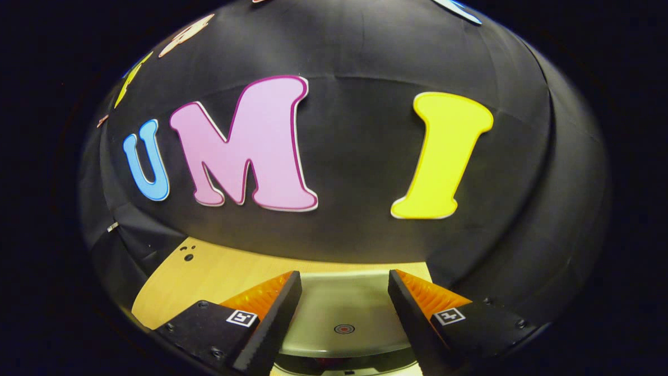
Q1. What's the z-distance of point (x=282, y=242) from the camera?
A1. 50.7 cm.

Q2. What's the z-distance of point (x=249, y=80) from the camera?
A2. 23.9 cm.

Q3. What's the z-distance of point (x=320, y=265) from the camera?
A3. 59.2 cm.

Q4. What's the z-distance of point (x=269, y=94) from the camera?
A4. 25.4 cm.

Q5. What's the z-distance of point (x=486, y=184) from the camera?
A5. 30.5 cm.

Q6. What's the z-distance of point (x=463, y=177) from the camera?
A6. 30.4 cm.

